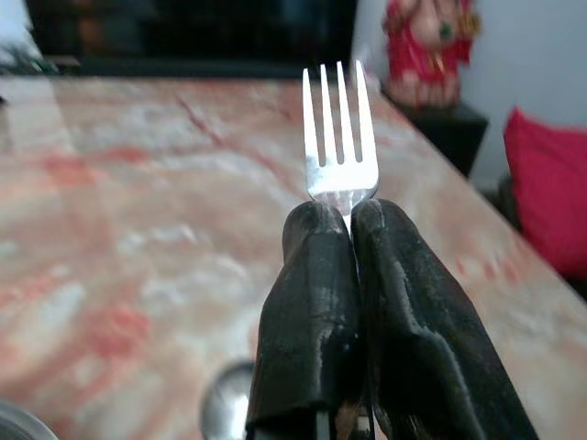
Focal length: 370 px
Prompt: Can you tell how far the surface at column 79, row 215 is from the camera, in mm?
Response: 344 millimeters

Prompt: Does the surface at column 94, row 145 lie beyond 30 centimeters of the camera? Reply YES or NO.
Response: YES

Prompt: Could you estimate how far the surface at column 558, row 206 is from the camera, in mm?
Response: 790 millimeters

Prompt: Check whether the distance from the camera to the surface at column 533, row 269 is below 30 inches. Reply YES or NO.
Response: YES

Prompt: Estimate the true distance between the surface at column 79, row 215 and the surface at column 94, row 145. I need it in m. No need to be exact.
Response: 0.17 meters

